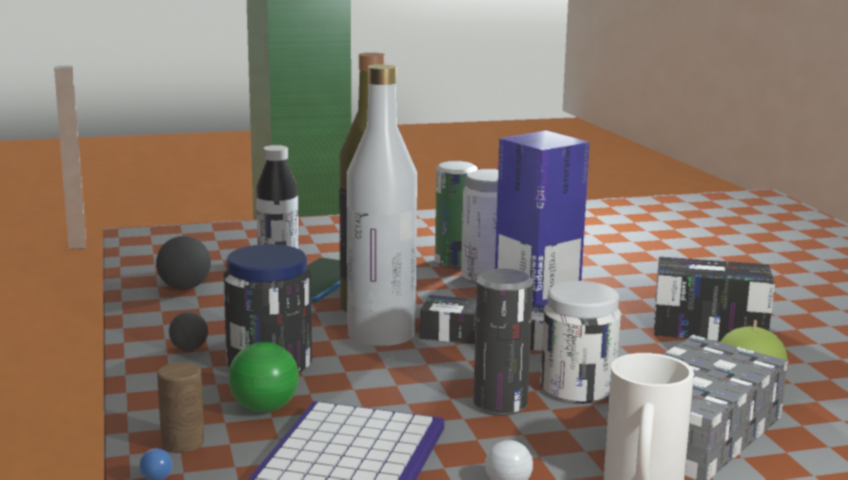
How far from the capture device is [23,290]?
3.449 metres

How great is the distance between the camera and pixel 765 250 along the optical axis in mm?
1617

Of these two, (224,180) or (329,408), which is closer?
(329,408)

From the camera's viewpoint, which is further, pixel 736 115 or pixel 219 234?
pixel 736 115

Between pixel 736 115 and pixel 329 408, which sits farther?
pixel 736 115

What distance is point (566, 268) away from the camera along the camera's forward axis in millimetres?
1316

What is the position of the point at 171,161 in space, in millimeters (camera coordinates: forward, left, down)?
(5018, 1096, -341)

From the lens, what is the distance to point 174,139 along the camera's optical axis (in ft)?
17.825

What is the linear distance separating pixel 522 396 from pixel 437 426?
9.9 centimetres

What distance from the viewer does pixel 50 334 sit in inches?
123.00

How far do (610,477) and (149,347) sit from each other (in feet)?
1.782

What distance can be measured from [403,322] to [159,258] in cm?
33.4

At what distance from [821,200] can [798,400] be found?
3308mm

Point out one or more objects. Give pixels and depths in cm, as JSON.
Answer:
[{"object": "bottle", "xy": [276, 200], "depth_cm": 147.8}, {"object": "cylinder", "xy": [180, 407], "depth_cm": 101.4}]

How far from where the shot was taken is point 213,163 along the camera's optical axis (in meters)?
4.993

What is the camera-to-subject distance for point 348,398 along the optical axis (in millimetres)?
1141

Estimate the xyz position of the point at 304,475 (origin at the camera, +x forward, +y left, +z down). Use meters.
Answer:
(0.965, 0.100, 0.197)

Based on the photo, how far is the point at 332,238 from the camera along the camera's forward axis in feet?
5.391
